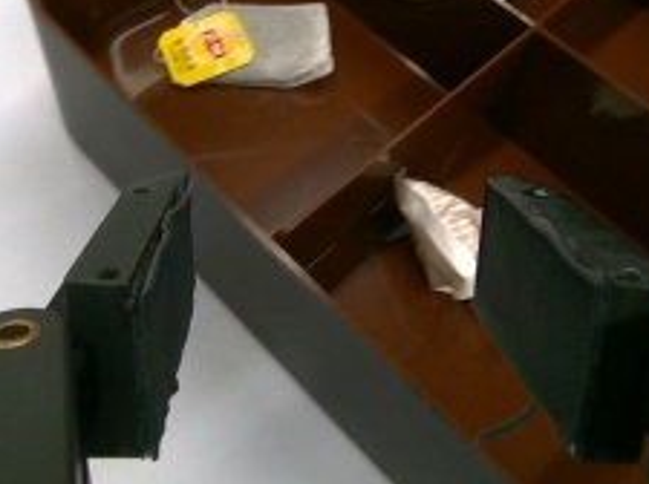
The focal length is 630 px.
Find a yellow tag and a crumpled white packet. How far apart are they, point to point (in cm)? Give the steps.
Yellow tag: at (200, 47), depth ~ 23.3 cm
Crumpled white packet: at (436, 234), depth ~ 18.2 cm
Difference across the image ~ 10.0 cm
Depth difference = 23.3 - 18.2 = 5.1 cm
Distance = sqrt(difference across the image**2 + depth difference**2) = sqrt(10.0**2 + 5.1**2) = 11.2 cm
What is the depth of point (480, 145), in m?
0.23
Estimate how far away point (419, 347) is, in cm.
19.3
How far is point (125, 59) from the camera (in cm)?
23.3
